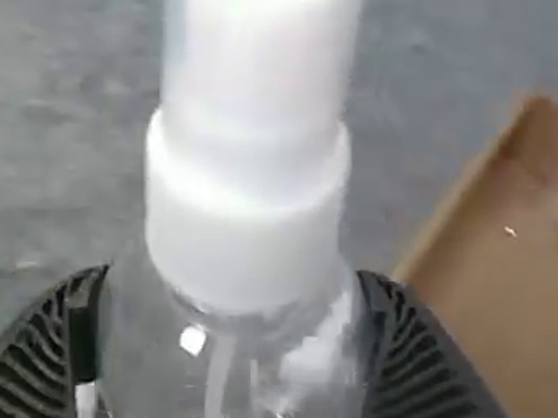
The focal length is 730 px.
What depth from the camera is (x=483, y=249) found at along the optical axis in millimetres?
372

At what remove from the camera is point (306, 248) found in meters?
0.093

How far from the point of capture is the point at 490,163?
1.209ft

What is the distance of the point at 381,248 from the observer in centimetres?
36.8

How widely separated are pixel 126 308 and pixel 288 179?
40mm

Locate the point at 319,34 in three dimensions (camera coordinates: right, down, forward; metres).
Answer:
(0.004, -0.018, 0.073)

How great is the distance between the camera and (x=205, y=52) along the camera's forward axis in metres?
0.075

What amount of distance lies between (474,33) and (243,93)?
0.399m

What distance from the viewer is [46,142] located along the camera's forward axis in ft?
1.202

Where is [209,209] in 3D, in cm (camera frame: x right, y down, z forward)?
(-0.8, 0.0, 8.7)

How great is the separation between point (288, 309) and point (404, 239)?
0.280m

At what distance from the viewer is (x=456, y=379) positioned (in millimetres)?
103

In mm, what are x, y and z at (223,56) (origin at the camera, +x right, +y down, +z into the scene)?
(-6, -16, 74)

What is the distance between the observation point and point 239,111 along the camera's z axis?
3.07 inches

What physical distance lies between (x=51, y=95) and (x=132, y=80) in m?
0.043

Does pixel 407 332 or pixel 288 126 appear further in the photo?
pixel 407 332

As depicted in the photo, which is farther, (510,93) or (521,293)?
(510,93)

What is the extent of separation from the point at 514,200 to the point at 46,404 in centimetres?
32.9

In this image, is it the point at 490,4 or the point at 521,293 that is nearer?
the point at 521,293

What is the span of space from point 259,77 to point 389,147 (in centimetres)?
32.8

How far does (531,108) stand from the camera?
0.362 m

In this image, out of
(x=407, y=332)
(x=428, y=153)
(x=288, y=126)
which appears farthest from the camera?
(x=428, y=153)

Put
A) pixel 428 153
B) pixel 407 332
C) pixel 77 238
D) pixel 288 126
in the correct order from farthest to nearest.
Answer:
pixel 428 153
pixel 77 238
pixel 407 332
pixel 288 126
